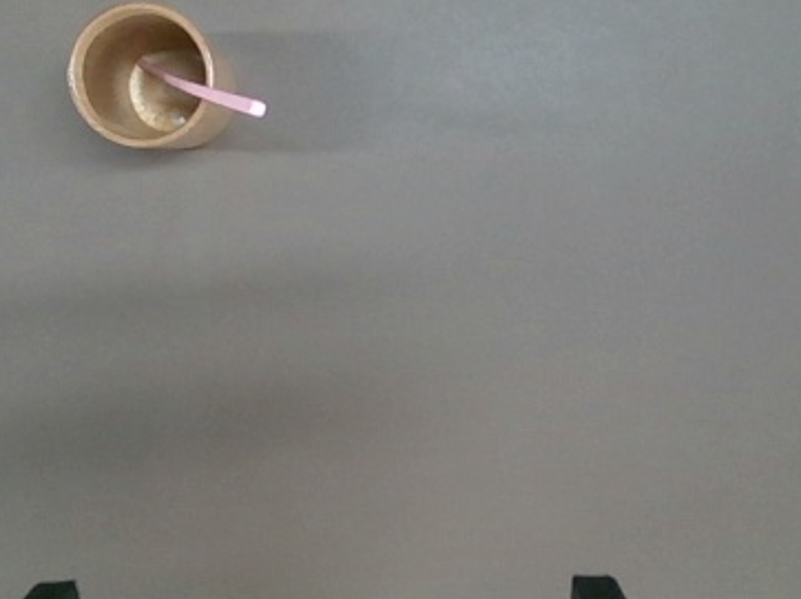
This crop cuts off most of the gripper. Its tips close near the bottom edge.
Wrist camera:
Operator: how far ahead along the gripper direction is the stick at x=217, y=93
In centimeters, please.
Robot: Roughly 37.9cm.
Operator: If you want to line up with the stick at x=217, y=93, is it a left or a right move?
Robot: Left.
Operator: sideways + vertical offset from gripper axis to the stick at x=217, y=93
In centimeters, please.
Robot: Left by 8.7cm, up by 13.4cm.
